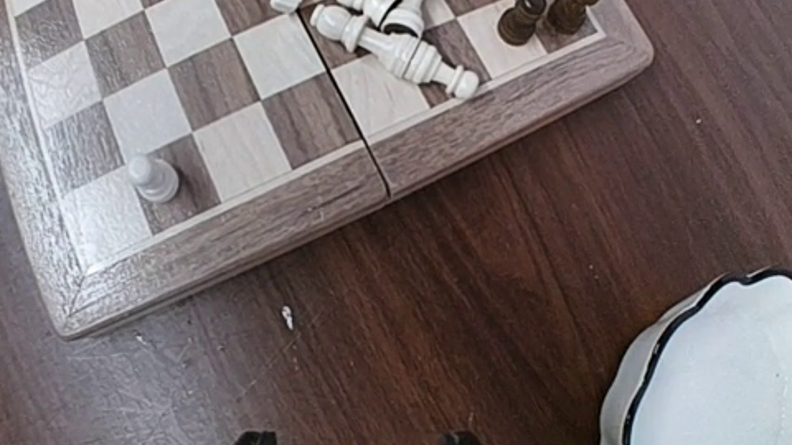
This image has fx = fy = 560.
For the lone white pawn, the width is 0.016 m.
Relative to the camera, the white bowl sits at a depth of 0.206 m.
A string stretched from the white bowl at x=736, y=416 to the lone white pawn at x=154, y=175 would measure 0.285 m.
